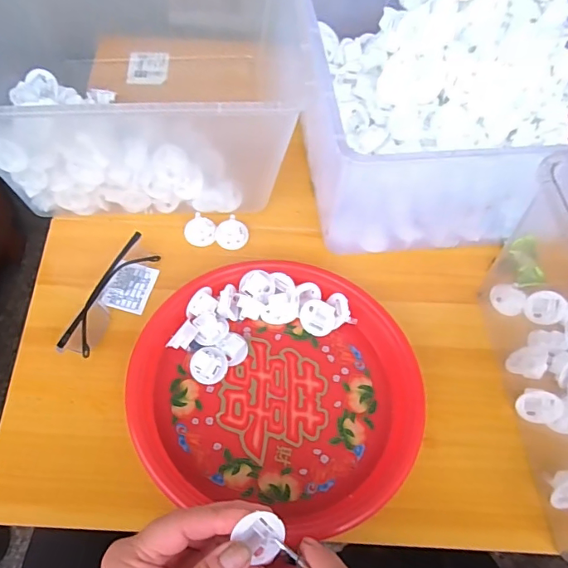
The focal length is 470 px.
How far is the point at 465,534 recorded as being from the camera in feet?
1.18

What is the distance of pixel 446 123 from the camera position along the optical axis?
516 millimetres

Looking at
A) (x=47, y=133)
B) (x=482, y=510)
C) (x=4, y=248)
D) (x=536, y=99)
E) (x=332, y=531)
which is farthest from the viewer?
(x=4, y=248)

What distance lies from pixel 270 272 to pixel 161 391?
5.73 inches

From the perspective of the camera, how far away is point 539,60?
1.714 ft

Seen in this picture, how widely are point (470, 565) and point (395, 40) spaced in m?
0.52

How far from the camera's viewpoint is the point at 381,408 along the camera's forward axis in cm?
40.5

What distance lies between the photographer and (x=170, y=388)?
388mm

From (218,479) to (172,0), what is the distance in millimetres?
627

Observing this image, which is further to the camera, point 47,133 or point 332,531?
point 47,133

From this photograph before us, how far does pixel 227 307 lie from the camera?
42.4 cm

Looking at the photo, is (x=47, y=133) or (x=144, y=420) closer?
(x=144, y=420)

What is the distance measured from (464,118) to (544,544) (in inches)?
15.38

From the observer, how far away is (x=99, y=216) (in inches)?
18.68

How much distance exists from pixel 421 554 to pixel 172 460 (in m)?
0.28

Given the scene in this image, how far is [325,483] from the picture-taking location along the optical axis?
0.36 meters

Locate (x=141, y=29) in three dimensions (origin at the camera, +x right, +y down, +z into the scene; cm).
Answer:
(-20.5, -34.5, 70.1)

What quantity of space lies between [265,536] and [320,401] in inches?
6.02

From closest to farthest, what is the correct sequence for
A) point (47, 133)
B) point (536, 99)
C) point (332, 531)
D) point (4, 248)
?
1. point (332, 531)
2. point (47, 133)
3. point (536, 99)
4. point (4, 248)

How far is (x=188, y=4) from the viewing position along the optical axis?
0.68m

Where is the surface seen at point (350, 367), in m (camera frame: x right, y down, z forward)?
(0.057, 0.078, 0.422)

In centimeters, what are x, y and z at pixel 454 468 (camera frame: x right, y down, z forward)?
(13.9, 15.6, 38.8)

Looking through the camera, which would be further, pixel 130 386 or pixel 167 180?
pixel 167 180
